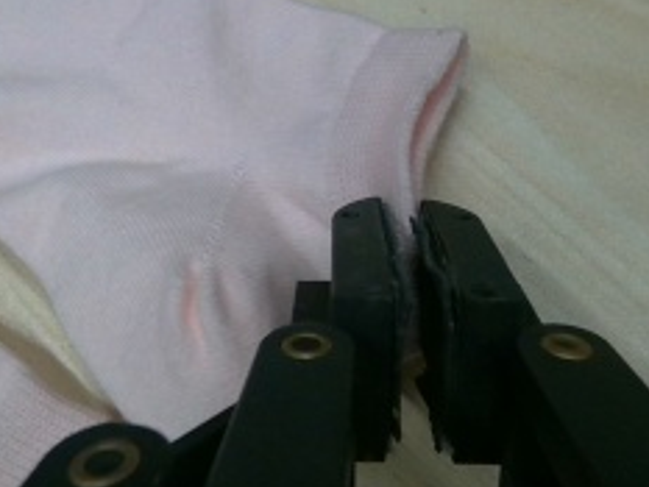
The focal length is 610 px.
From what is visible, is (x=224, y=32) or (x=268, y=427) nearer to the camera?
(x=268, y=427)

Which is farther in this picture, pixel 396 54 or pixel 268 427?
pixel 396 54

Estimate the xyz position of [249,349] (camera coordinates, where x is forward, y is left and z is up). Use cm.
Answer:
(9.5, 1.1, -1.6)

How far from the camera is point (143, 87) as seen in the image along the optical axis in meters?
0.12

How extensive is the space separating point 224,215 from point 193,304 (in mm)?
16

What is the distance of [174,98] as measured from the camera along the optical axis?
4.62 inches

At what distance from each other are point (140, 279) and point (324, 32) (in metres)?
0.06

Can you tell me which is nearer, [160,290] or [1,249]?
[160,290]

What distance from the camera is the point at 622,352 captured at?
0.350ft

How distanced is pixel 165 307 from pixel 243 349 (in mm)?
14

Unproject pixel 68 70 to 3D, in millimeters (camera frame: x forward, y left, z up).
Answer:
(123, 52, 35)

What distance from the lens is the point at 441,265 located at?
0.272ft

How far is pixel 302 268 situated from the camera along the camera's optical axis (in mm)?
100

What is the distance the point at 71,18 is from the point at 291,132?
5.9 centimetres

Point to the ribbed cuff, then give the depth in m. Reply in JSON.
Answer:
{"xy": [391, 118], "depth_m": 0.103}

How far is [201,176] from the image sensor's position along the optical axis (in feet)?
0.36

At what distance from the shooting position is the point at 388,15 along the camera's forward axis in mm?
132

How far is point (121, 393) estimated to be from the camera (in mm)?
94
